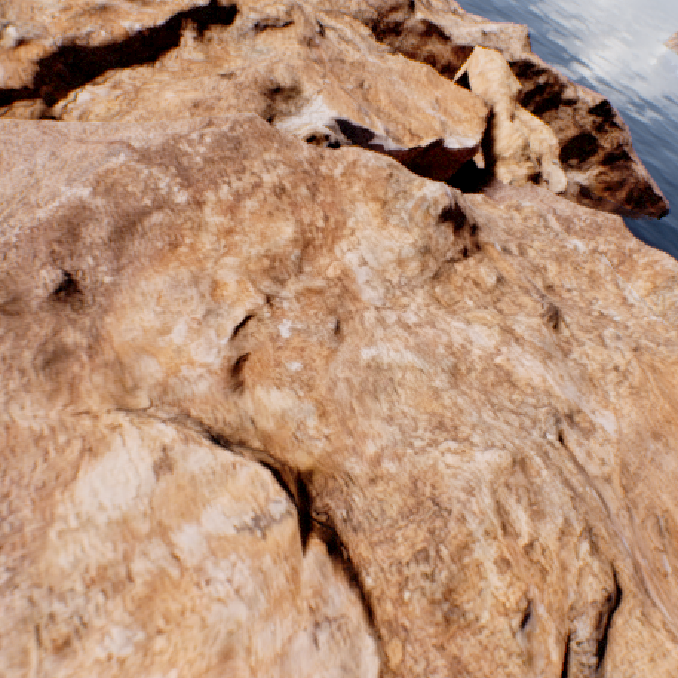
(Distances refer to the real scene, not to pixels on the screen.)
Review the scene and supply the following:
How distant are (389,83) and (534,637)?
4110cm

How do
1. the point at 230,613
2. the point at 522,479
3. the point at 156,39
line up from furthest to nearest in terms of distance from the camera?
the point at 156,39 > the point at 522,479 > the point at 230,613

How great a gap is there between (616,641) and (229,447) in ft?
47.8

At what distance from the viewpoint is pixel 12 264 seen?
16.3m

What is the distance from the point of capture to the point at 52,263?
16890mm

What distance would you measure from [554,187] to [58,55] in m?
44.5

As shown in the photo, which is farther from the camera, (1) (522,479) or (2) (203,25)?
(2) (203,25)

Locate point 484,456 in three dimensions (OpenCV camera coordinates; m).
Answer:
(5.30, 4.18, 17.04)

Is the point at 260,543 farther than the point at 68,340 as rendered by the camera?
No

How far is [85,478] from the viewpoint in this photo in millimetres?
13444

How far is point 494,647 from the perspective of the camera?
13960mm

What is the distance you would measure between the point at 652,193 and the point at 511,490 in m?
66.3

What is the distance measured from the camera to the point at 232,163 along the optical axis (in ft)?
74.5

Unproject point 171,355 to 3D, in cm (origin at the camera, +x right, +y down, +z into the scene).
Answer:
(-584, 51, 1734)

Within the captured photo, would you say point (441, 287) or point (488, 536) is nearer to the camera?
point (488, 536)

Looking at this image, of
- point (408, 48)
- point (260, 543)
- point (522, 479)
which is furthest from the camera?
point (408, 48)

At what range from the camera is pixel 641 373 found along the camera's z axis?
2385 centimetres

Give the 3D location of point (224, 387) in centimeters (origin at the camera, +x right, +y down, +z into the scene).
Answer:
(-400, 168, 1745)

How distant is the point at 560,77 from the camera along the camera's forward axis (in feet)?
184

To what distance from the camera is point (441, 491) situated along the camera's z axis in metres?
15.8

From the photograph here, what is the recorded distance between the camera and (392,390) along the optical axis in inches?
772

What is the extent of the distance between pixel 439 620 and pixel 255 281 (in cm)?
1398

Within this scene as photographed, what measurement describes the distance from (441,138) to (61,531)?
34.6 m
